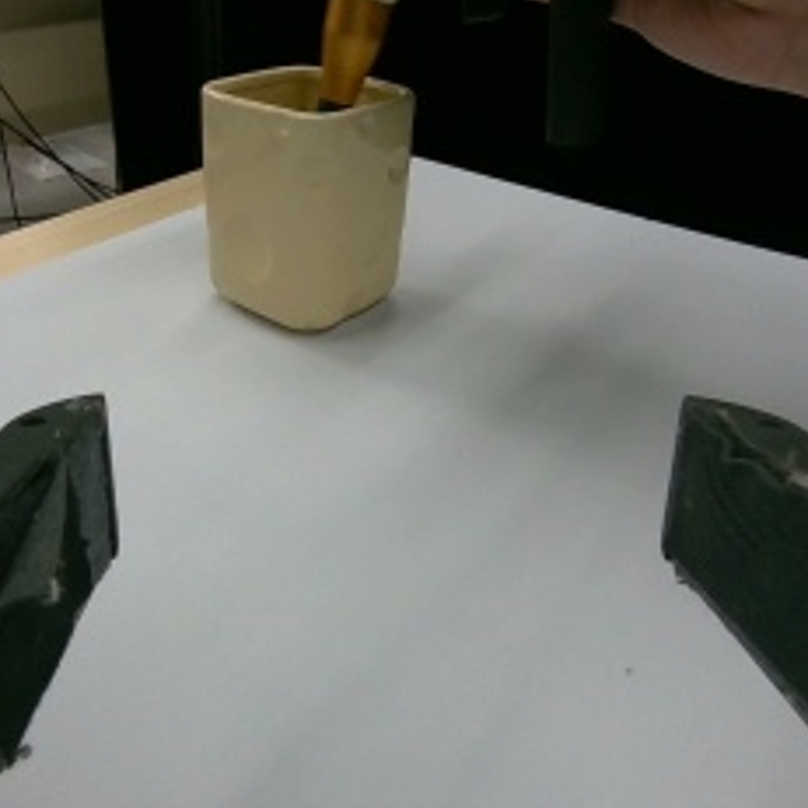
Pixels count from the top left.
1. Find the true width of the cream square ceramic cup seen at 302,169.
10 cm
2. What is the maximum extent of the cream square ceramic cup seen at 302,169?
14 cm
